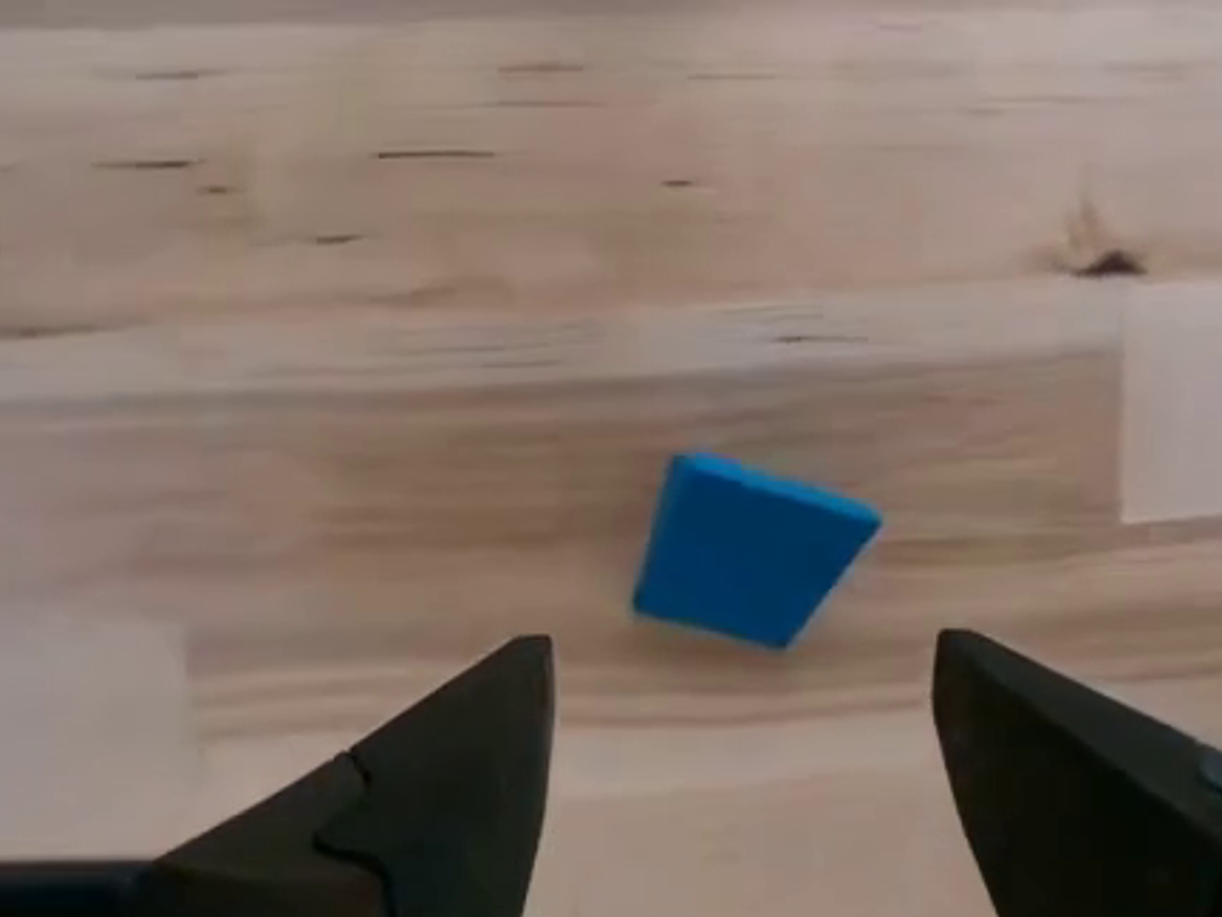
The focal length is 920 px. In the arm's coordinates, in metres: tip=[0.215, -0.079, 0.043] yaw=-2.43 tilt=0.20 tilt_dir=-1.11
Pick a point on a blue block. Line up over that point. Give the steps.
Blue block: pixel (759, 539)
Spot straight below the gripper: (721, 576)
Gap right in the image ~ 0.005 m
Gap up in the image ~ 0.007 m
Image right, in the arm's axes = (cos(yaw), sin(yaw)) = (cos(-2.43), sin(-2.43)) = (-0.757, -0.653)
Image up, in the arm's axes = (-sin(yaw), cos(yaw)) = (0.653, -0.757)
Move = gap right * image right + gap up * image up = 0.005 * (-0.757, -0.653) + 0.007 * (0.653, -0.757) = (0.001, -0.009) m
New position = tip + move = (0.215, -0.079) + (0.001, -0.009) = (0.216, -0.088) m
Distance to move = sqrt(0.001**2 + (-0.009)**2) = 0.009 m
Lined up before the move (within 0.02 m)? 0.009 < 0.02, so yes
